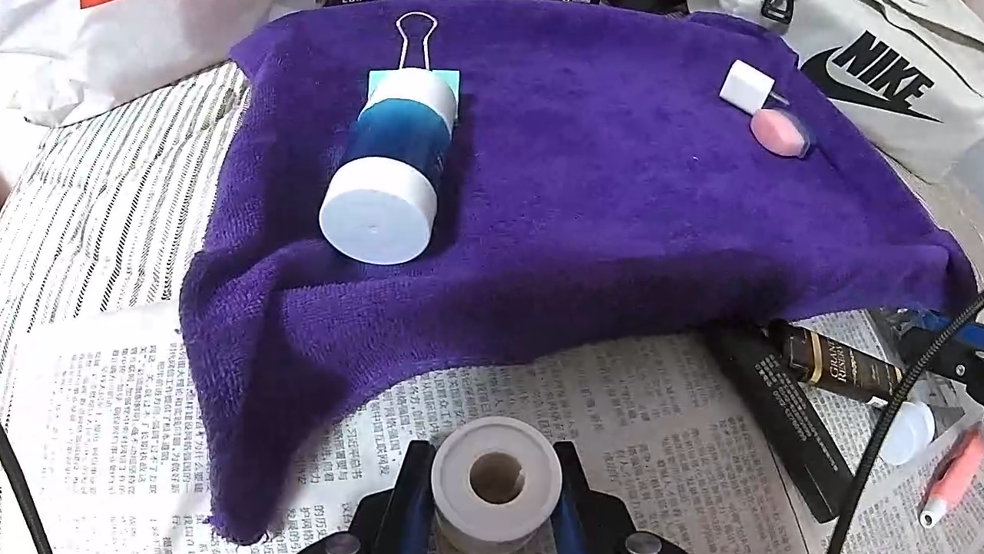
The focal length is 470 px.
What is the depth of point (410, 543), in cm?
8.3
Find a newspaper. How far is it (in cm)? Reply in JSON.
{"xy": [114, 402], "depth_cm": 11.9}
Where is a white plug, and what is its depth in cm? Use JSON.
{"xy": [745, 85], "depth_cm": 23.1}
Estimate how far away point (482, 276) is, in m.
0.116
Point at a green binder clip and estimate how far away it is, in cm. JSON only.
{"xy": [417, 41], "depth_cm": 22.0}
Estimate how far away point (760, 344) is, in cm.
14.4
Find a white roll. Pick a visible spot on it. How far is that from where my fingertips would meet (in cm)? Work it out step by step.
Where the fingertips would meet: at (488, 458), depth ≈ 13.1 cm
White roll: at (495, 446), depth ≈ 10.3 cm
Forward = object depth - fingertip depth = 10.3 - 13.1 = -2.8 cm
Right of the fingertips ≈ 0.2 cm
Down from the fingertips ≈ -1.0 cm
Total distance = √(forward² + right² + down²) = √((-2.8)² + 0.2² + (-1.0)²) = 3.0 cm
